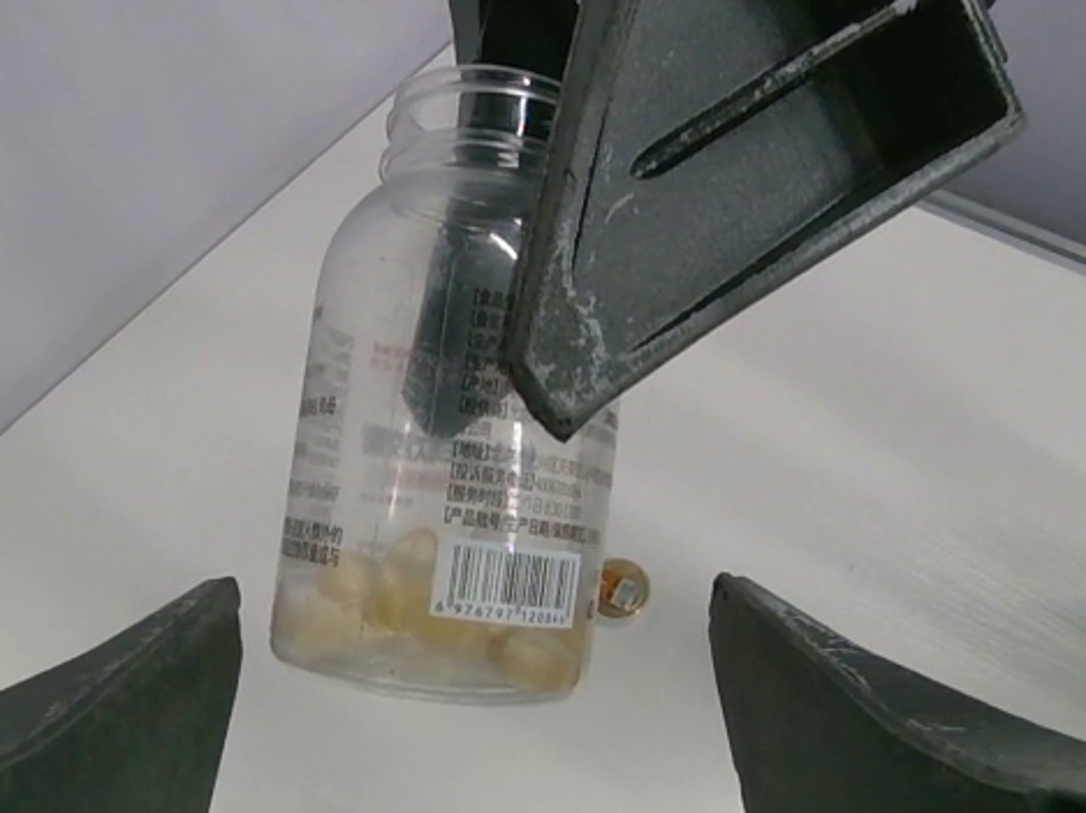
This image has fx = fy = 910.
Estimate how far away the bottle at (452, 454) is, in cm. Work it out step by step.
True size ≈ 9.7 cm
Edge pixels: (424, 694), (498, 69)
Apparent size = √((498 − 424)² + (694 − 69)²) = 629 px
Distance from the camera = focal length × true size ÷ apparent size = 910 × 9.7 ÷ 629 = 14.0 cm
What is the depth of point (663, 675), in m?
0.513
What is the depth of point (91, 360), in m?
0.673
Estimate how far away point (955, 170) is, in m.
0.130
